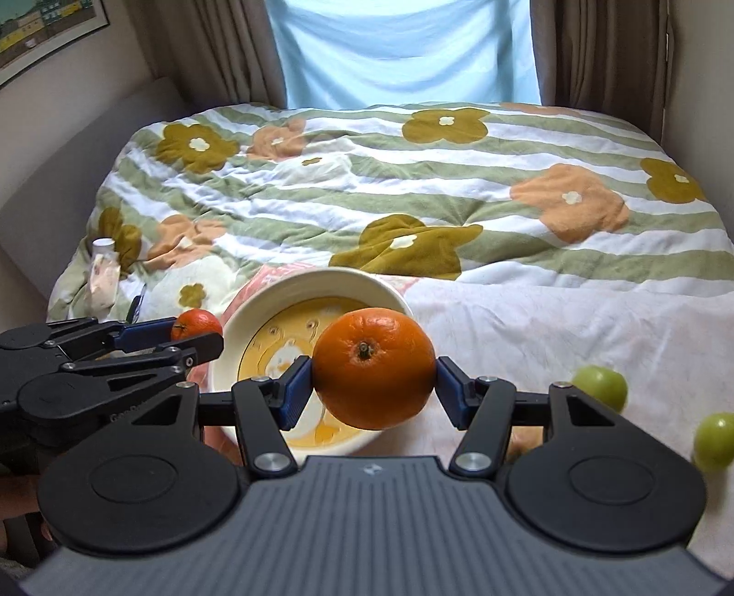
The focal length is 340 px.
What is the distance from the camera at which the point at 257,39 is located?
44.69 inches

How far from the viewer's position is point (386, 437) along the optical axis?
0.855 feet

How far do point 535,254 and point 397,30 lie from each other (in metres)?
1.131

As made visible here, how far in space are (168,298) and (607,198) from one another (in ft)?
3.373

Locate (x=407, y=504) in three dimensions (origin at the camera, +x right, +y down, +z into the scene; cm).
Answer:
(0.6, 3.6, 4.7)

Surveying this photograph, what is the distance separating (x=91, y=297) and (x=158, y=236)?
10.55 inches

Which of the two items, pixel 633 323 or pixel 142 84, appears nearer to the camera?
pixel 633 323

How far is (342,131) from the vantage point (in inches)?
39.80

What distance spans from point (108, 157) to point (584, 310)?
4.825ft

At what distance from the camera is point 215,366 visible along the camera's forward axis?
0.299 m

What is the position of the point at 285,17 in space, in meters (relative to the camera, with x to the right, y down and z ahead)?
(-0.376, -1.167, 1.128)

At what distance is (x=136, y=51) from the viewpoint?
103.1 centimetres

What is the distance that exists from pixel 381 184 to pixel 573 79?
94.7 cm

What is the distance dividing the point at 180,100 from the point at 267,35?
528 mm

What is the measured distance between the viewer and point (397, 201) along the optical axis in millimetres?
771

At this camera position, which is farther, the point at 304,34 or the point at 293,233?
the point at 304,34

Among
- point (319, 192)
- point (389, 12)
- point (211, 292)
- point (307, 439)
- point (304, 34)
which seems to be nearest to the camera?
point (307, 439)

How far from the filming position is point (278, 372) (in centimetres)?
31.5

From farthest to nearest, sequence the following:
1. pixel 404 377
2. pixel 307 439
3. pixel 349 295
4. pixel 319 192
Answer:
1. pixel 319 192
2. pixel 349 295
3. pixel 307 439
4. pixel 404 377

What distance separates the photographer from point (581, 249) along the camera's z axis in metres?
0.589

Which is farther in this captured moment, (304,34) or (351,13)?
(304,34)

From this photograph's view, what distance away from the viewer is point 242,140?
1145 millimetres

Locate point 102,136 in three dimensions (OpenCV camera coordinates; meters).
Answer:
(-1.031, -0.565, 0.920)
